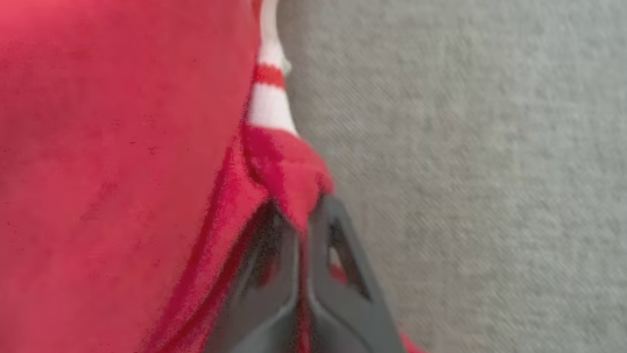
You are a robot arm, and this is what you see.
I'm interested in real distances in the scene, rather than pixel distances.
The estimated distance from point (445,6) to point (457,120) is 2.6 centimeters.
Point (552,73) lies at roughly 11.4 centimeters from the camera.
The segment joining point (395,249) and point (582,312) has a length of 3.6 centimeters.
